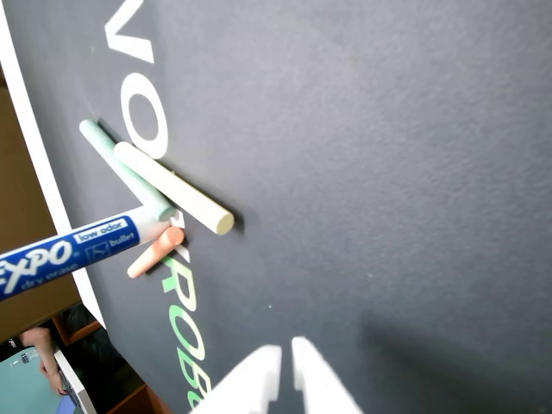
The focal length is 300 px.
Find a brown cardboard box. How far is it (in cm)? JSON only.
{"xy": [26, 220], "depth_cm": 42.0}
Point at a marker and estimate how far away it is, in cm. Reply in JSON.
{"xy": [33, 265], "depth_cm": 11.8}
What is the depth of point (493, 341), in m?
0.07
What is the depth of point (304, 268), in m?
0.10
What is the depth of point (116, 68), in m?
0.14
